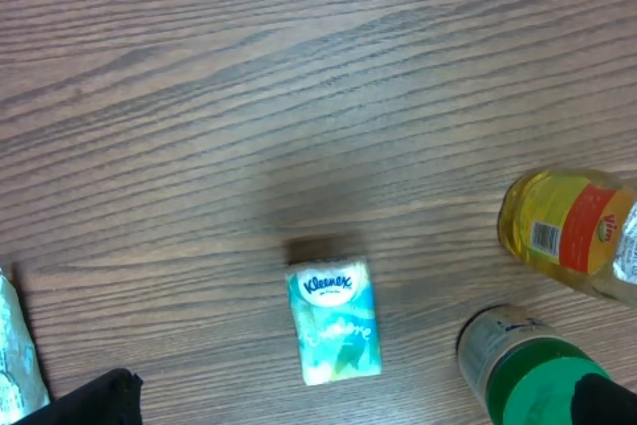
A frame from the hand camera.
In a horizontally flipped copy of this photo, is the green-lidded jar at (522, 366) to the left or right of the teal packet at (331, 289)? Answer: left
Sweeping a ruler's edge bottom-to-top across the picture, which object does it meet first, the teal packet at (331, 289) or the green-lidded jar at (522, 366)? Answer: the green-lidded jar
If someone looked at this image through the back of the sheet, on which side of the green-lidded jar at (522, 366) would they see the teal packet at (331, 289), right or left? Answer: right
